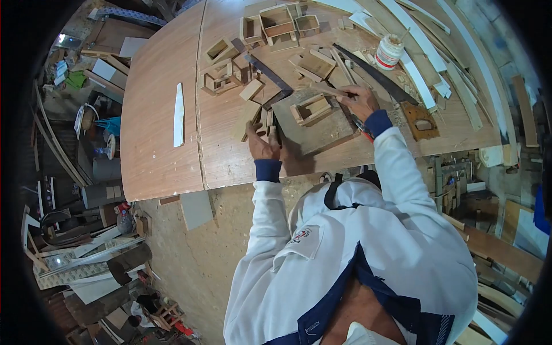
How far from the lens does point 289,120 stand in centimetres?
50.3

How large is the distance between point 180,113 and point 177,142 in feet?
0.43

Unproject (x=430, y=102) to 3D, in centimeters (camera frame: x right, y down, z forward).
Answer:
(48.2, -25.3, 39.8)

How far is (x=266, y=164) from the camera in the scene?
0.43 meters

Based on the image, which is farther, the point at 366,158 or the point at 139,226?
the point at 139,226

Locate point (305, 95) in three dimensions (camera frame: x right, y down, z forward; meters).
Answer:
(0.060, -0.245, 0.482)

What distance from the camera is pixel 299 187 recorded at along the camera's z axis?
1348 mm

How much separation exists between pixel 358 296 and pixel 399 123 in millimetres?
522

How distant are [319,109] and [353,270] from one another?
410mm

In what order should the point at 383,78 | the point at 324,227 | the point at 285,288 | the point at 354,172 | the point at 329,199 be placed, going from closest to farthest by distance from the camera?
the point at 285,288
the point at 324,227
the point at 329,199
the point at 383,78
the point at 354,172

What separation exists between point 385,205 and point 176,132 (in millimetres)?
814

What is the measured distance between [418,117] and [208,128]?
2.461ft

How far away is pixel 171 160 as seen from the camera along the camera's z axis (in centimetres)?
67.3

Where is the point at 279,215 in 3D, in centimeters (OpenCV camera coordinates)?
(-1.5, 9.3, 44.0)

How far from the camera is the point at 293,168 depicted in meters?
0.56

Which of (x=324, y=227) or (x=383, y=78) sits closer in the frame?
(x=324, y=227)

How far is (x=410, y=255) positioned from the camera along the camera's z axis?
179 millimetres

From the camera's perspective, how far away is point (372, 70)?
1.489 ft

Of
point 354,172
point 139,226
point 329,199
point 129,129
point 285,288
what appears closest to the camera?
point 285,288

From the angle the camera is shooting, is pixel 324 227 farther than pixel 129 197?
No

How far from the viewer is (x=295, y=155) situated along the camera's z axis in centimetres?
52.0

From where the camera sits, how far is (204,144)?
62.3 cm

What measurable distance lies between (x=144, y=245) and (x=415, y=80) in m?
3.28
